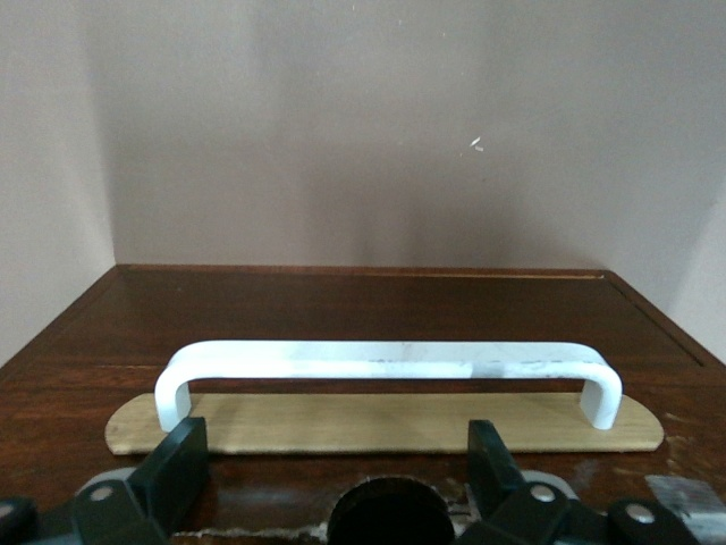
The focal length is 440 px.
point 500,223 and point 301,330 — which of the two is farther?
point 500,223

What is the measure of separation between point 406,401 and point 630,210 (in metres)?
0.217

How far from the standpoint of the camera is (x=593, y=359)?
0.546 feet

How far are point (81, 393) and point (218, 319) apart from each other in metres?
0.073

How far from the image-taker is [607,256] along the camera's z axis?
308mm

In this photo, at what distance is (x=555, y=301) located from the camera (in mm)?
270

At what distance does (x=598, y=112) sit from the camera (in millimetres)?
263

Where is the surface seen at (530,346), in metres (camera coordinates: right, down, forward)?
(0.064, 0.027, 0.171)

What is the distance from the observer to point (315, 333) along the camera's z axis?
232 mm

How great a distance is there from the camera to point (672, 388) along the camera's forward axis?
0.657 feet

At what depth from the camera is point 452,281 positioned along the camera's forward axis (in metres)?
0.291

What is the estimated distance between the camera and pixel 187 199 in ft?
0.917

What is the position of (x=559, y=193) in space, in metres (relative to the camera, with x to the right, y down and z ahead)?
(0.126, -0.055, 0.286)

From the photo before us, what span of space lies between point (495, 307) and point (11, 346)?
351 millimetres

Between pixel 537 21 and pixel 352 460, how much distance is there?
24.3 cm

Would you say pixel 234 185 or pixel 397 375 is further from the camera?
pixel 234 185

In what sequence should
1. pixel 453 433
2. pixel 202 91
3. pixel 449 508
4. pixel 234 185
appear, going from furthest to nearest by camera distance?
pixel 234 185 → pixel 202 91 → pixel 453 433 → pixel 449 508

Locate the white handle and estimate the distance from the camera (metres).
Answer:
[391, 366], 0.153 metres
